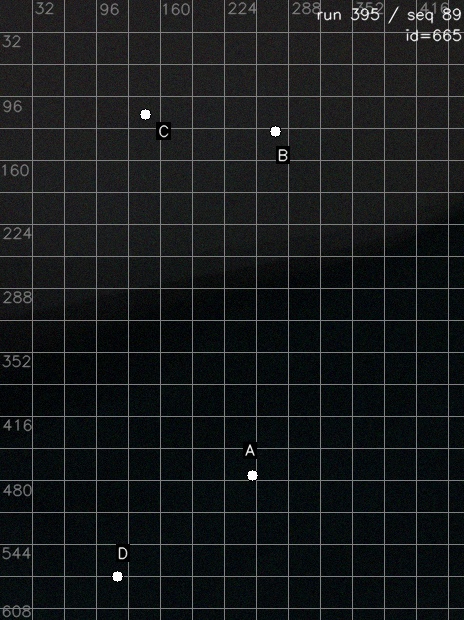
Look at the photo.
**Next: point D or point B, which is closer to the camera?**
point B

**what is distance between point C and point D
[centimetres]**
17.6

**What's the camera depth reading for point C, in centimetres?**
17.7

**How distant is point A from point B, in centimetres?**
13.3

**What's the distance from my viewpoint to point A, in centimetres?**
26.1

